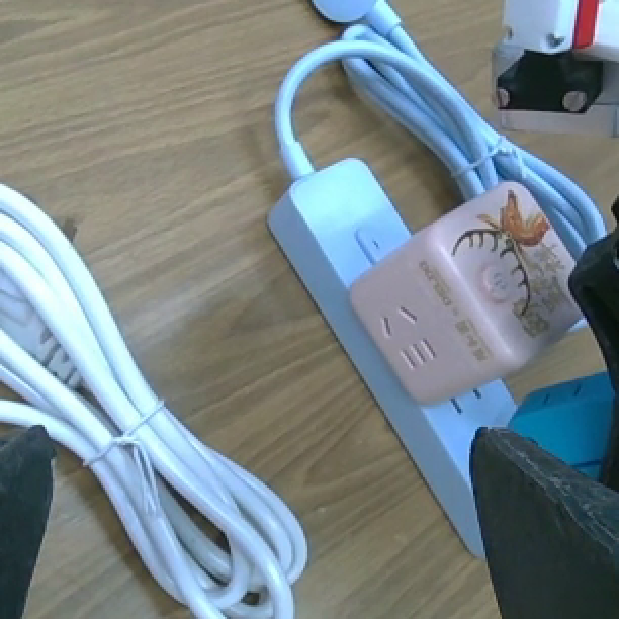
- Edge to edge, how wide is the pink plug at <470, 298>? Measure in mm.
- 74 millimetres
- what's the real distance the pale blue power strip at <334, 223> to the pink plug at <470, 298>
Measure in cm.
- 7.7 centimetres
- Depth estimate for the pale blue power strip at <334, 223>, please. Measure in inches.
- 12.4 inches
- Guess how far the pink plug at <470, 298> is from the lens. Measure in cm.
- 25.8 centimetres
